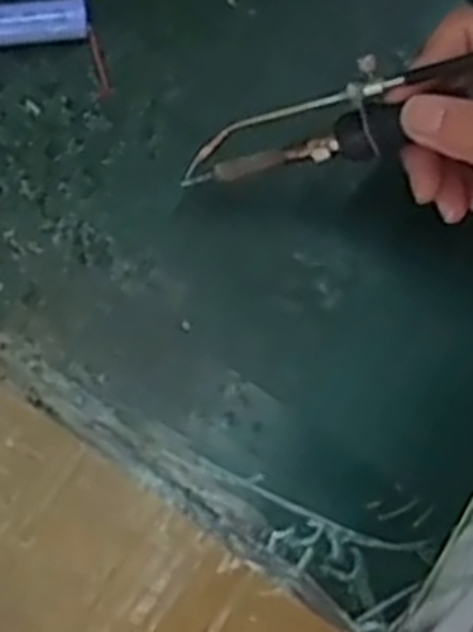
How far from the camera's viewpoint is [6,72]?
0.456 m

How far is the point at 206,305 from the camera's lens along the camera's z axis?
1.430ft

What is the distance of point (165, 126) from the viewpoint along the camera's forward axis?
0.453 metres

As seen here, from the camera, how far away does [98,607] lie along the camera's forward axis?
0.397 metres

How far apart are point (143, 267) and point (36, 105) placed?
0.088 m

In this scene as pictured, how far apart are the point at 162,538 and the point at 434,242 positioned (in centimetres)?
16.2

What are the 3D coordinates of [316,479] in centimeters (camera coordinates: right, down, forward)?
(3.1, 6.3, 41.6)

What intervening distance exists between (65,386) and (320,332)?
0.105 metres

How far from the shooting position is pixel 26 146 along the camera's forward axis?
0.448m

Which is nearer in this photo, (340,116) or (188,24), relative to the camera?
(340,116)

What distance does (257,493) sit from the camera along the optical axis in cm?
41.4

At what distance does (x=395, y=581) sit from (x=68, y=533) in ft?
0.405

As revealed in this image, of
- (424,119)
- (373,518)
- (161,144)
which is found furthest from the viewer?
(161,144)

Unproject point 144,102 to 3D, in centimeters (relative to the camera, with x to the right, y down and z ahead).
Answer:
(-4.1, -9.4, 45.5)

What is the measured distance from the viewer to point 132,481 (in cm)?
41.2

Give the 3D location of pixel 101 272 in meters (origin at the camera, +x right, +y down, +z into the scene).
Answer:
(-0.056, -0.019, 0.437)

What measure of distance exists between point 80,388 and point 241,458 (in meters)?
0.070

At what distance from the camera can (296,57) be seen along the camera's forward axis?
470 millimetres

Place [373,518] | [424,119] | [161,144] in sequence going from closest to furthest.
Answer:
[424,119] → [373,518] → [161,144]

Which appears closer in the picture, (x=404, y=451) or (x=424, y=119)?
(x=424, y=119)

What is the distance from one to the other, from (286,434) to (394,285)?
7.6 cm

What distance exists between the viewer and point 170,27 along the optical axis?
0.465m
